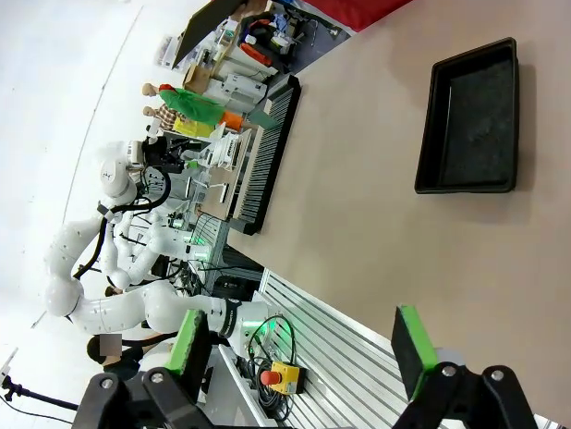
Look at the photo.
[request] how far away is the tray seen at (468, 117) from the camera in this shot
[reply] roughly 34.9 centimetres
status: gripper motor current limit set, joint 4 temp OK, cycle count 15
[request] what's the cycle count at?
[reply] The cycle count is 15.
[request] Can you tell if pixel (488, 180) is more than 24 centimetres away from the camera? Answer yes or no.
[reply] yes
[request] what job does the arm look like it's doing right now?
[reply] Unclear, gripper is open and empty
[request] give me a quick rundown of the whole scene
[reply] The view is turned sideways and shows a tan work surface with a black tray on it, with the open gripper's green-padded fingers at the bottom edge. On the left there are white robot arms, a slatted metal surface, and a yellow box with a red button beside some coiled cables. Behind them is a cluttered area with assorted items, against a white background.
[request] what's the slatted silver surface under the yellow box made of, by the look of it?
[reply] Metal, probably aluminium
